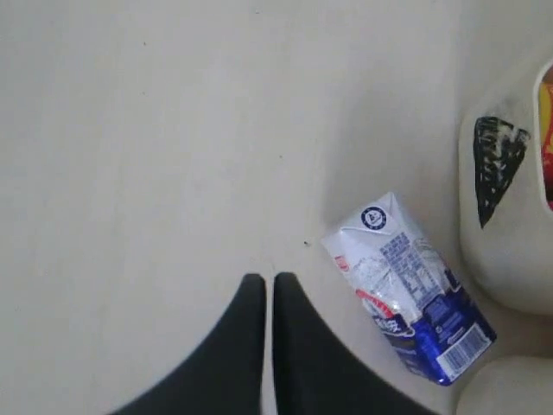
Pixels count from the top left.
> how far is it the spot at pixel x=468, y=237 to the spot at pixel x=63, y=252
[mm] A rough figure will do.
262
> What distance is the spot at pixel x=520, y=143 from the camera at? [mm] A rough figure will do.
241
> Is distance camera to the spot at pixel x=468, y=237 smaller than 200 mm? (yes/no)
no
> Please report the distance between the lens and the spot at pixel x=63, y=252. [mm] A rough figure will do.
271
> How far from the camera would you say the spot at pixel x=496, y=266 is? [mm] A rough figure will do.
257
